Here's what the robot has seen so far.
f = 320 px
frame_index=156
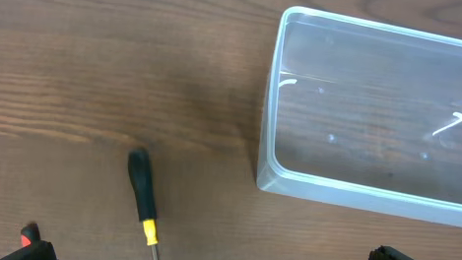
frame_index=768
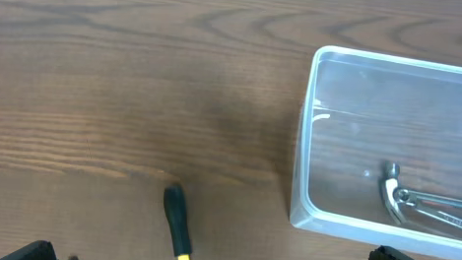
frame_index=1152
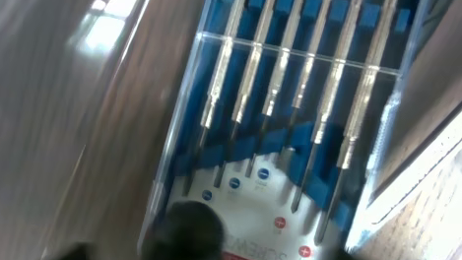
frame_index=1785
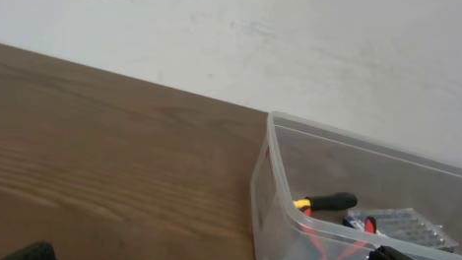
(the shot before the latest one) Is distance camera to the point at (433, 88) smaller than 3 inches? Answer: No.
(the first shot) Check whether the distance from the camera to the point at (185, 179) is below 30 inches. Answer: Yes.
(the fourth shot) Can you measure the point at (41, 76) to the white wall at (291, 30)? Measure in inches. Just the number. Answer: 16.5
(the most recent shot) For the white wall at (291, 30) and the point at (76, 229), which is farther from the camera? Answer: white wall at (291, 30)
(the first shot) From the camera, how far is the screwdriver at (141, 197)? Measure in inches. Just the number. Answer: 12.6
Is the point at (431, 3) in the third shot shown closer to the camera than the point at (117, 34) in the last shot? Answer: Yes.
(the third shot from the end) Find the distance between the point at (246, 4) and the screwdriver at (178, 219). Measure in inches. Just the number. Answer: 13.9
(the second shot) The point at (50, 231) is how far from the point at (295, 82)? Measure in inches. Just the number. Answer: 13.9
